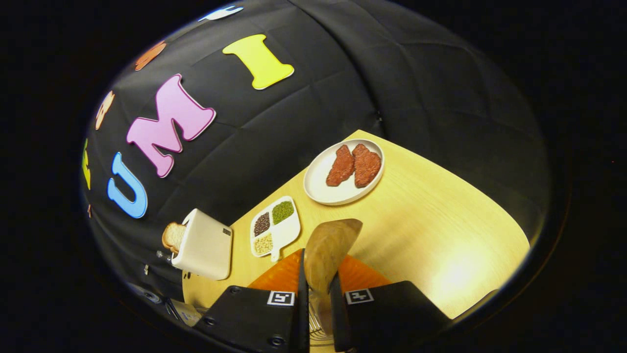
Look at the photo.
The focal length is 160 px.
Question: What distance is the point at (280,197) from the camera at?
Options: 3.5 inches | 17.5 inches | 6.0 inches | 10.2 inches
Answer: 17.5 inches

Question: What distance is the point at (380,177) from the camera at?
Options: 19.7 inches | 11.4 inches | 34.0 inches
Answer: 11.4 inches

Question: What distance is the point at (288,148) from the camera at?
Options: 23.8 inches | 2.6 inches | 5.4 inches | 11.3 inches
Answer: 23.8 inches

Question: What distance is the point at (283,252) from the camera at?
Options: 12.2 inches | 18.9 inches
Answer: 12.2 inches

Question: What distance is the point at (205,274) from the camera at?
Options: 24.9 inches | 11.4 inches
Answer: 11.4 inches

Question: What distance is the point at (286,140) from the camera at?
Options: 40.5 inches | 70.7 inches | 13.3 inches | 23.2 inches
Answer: 23.2 inches

